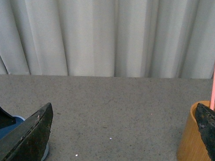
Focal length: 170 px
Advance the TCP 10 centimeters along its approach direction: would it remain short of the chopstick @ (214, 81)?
Yes.
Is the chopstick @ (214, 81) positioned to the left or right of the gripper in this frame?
Right.
